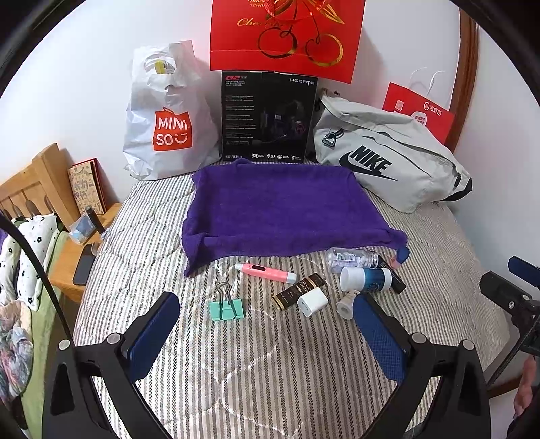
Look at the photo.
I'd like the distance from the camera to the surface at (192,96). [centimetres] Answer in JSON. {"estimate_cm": 30.7}
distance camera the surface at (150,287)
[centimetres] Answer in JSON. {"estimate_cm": 26.6}
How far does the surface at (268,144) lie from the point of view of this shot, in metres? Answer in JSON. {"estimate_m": 0.473}
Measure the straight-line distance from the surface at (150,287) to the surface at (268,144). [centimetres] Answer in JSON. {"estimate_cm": 40.5}
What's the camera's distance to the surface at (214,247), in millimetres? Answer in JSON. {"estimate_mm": 290}
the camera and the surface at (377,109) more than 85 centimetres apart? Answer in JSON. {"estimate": false}
